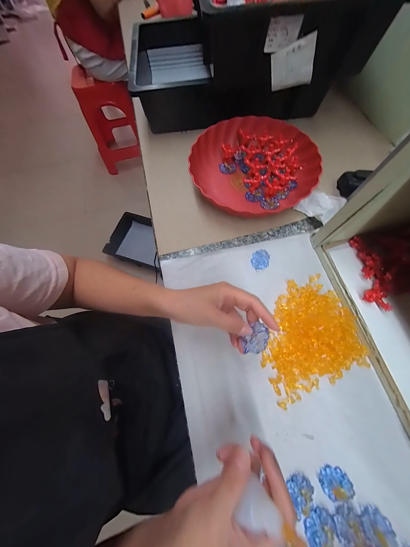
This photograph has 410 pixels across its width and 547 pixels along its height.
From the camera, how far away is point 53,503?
133mm

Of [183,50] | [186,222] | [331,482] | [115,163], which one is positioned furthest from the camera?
[115,163]

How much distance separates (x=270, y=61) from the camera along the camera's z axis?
0.288 metres

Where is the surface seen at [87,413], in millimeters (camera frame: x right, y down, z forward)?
(-116, 137, 170)

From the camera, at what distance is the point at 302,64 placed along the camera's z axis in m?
0.287

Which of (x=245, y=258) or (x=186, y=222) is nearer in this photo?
(x=245, y=258)

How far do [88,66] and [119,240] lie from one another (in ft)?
2.988

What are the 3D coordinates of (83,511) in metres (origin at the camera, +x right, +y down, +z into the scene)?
(-0.102, 0.199, 0.145)

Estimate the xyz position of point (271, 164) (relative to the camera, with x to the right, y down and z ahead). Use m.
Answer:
(0.126, -0.207, 0.328)

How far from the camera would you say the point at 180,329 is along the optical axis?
276 mm

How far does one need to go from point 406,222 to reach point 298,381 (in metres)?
0.300

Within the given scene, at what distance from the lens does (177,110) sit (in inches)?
14.94

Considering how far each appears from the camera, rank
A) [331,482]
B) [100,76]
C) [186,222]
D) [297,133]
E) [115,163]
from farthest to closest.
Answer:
[115,163]
[100,76]
[186,222]
[297,133]
[331,482]

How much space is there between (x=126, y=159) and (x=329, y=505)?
1.811m

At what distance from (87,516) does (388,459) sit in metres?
0.341

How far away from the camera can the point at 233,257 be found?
12.34 inches

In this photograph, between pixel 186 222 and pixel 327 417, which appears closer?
pixel 327 417

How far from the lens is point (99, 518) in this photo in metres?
0.153

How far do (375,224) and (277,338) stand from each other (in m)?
0.250

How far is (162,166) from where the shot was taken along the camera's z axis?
0.571m

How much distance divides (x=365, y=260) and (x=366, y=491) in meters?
0.296

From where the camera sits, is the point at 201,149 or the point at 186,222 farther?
the point at 186,222

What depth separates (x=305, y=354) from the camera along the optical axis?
0.251 meters
